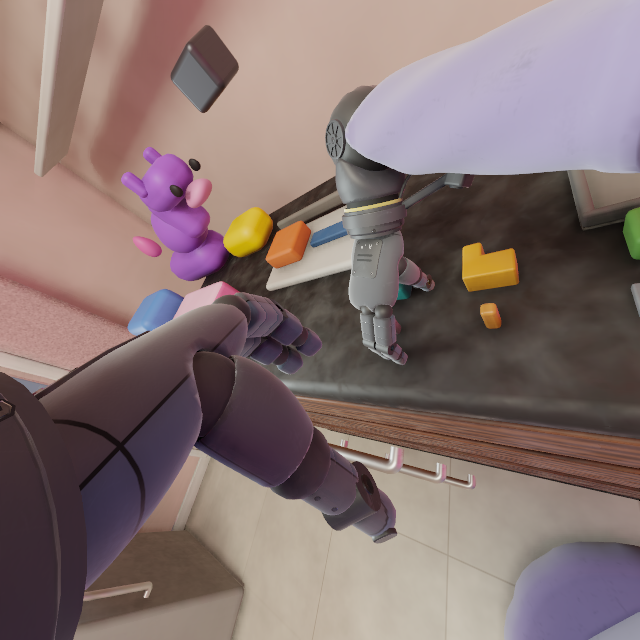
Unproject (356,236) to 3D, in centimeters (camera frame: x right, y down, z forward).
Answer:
(3.7, -8.6, 26.6)

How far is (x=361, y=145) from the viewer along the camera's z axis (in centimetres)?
20.6

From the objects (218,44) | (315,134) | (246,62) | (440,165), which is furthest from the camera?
(315,134)

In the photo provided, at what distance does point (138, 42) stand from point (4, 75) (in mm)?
709

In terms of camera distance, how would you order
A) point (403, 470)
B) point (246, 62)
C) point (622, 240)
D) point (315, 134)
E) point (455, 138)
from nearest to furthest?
point (455, 138) → point (622, 240) → point (403, 470) → point (246, 62) → point (315, 134)

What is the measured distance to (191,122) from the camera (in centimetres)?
101.2

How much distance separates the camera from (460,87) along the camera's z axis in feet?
0.439

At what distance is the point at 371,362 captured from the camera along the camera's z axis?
1.158 feet

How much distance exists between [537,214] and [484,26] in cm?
68.0

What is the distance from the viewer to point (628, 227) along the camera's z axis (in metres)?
0.227

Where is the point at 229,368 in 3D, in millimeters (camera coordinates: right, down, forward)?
(-25, 13, 72)

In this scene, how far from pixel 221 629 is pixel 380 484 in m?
0.923

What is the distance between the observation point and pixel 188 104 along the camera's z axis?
3.131 feet

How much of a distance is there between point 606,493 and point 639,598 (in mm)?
269

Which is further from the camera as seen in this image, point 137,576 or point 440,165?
point 137,576

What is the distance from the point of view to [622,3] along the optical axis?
0.087 meters

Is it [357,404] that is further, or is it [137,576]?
[137,576]

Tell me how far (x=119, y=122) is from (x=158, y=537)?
80.92 inches

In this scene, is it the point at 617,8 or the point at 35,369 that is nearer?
the point at 617,8

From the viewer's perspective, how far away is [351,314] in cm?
42.0

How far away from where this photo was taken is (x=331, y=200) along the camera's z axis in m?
0.562

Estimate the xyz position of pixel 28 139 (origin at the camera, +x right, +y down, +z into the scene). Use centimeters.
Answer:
(-145.2, -89.9, 129.0)

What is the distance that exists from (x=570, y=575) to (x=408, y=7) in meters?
1.357
